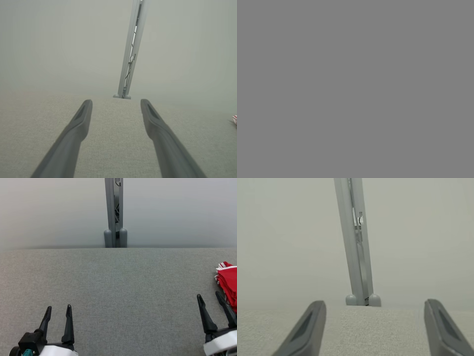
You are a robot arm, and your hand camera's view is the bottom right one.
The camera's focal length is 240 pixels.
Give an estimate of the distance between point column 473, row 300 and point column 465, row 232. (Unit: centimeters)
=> Somewhere around 20.0 centimeters.
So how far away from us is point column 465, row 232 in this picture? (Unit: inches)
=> Somewhere near 24.4 inches.
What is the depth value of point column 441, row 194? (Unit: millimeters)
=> Point column 441, row 194 sits about 610 millimeters away.
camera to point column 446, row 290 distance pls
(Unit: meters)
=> Around 0.689 meters.
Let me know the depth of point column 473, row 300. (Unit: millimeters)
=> I'd estimate 671 millimeters.
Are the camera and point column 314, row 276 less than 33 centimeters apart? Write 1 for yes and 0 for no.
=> 0
